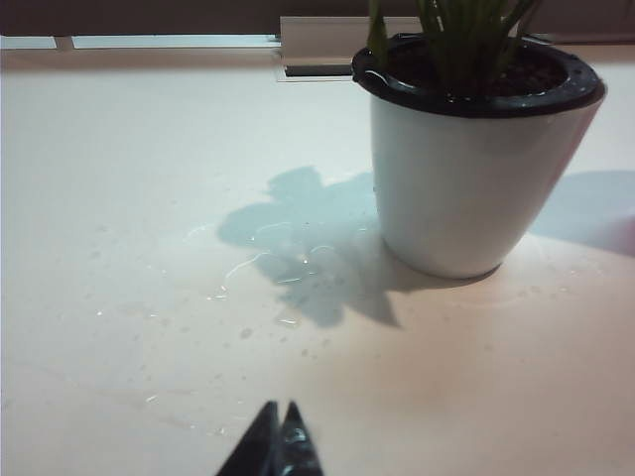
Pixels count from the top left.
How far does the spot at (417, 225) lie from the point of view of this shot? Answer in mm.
277
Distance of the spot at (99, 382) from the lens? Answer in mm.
236
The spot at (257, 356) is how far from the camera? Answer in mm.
251
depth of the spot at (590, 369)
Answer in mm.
253
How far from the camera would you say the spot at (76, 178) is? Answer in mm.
391
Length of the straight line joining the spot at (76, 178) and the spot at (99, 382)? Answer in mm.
223
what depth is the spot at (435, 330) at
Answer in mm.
271
